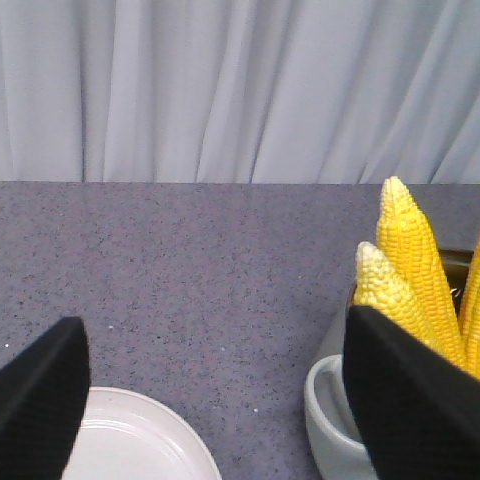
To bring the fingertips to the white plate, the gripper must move 2.5 inches left, 9.3 inches down and 8.1 inches forward.
